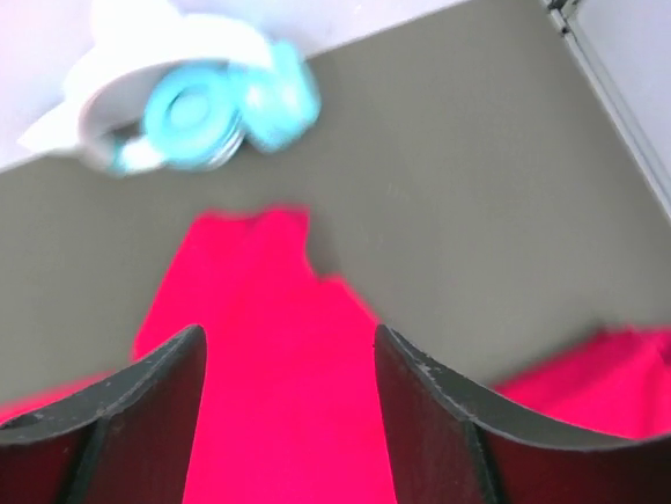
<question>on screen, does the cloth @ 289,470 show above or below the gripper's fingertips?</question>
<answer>below</answer>
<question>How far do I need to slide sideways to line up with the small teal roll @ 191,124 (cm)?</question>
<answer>8.1cm left</answer>
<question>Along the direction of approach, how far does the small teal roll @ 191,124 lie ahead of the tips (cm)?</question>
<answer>23.7cm</answer>
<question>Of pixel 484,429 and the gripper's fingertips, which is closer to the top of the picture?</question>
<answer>the gripper's fingertips</answer>
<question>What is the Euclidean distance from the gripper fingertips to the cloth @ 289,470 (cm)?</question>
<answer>24.1cm</answer>
